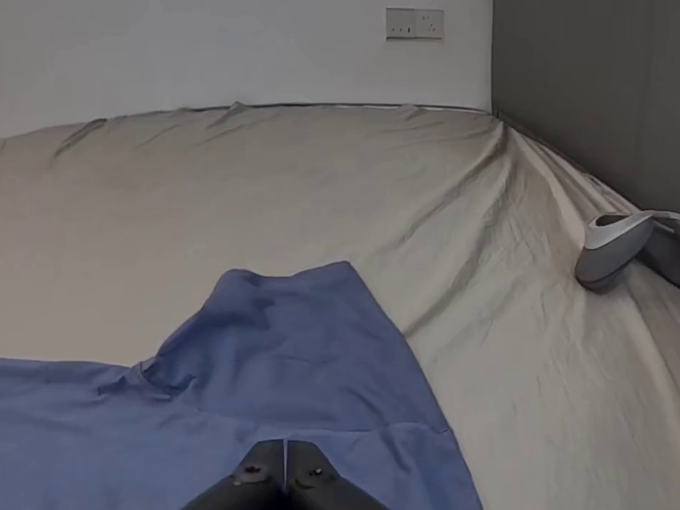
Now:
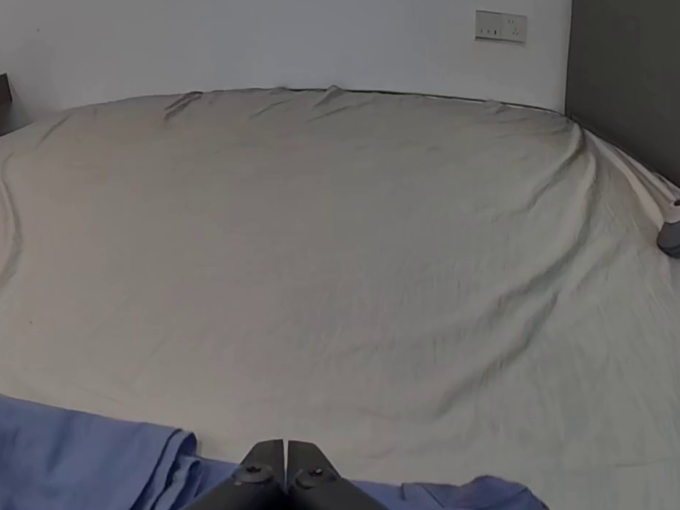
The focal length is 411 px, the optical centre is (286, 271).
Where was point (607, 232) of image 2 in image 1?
[502, 265]
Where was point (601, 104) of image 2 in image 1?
[525, 100]
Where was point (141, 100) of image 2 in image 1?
[47, 132]
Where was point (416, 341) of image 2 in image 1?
[175, 452]
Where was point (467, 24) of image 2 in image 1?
[377, 24]
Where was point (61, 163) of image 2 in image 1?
out of view
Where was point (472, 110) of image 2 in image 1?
[381, 118]
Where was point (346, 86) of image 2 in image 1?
[251, 102]
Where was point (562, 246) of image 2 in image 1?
[428, 296]
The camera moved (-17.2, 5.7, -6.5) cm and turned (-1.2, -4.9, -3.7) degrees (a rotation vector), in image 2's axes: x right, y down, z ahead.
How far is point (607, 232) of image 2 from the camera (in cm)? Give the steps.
Match in image 1: (502, 265)
Lens distortion: too large to triangulate
Estimated depth: about 46.3 cm
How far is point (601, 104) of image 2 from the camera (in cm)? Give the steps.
Match in image 1: (525, 100)
Lens distortion: too large to triangulate
Estimated depth: about 84.9 cm
